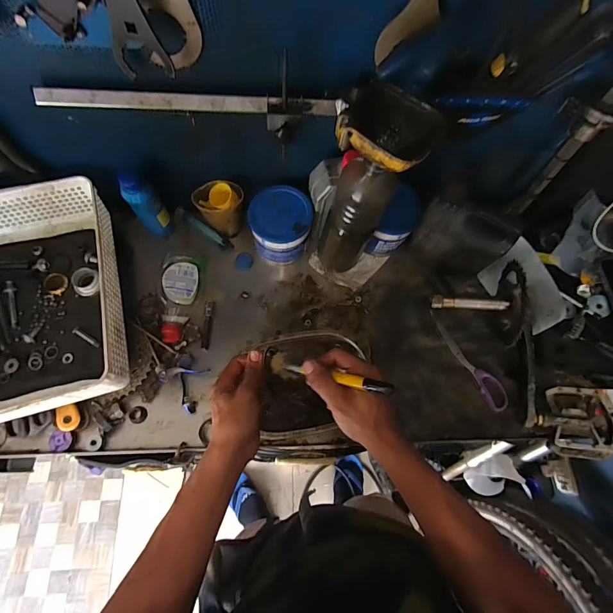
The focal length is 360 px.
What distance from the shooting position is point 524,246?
592mm

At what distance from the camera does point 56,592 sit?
45.55 inches

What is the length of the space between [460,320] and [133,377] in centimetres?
55.5

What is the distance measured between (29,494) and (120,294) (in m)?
1.163

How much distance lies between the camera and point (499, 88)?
41.3 centimetres

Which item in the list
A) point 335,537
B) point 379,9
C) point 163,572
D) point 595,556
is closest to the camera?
point 163,572

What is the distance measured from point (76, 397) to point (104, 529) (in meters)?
1.068

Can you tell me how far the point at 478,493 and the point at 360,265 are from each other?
810 mm

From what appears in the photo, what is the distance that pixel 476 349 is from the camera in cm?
62.7

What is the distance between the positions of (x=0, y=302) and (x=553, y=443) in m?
0.862

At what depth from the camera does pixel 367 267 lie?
66.9 cm

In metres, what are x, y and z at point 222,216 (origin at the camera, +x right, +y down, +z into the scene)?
(-0.139, -0.149, 0.594)

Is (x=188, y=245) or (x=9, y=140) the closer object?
(x=9, y=140)

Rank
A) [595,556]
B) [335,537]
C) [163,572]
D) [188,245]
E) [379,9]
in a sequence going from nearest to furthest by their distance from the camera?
[163,572] → [379,9] → [335,537] → [188,245] → [595,556]

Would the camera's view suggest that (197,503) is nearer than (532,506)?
Yes

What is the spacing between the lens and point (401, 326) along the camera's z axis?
0.616m

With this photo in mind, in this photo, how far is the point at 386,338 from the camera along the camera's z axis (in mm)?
612

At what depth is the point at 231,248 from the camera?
66.1 cm

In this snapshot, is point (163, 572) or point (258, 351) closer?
point (163, 572)

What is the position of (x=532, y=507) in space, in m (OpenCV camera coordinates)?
(0.579, 0.515, 0.924)

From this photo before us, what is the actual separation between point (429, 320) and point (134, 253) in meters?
0.539

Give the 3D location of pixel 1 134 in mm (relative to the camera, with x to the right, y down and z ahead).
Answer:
(-411, -232, 486)

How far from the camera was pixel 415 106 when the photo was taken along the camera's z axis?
1.272 ft
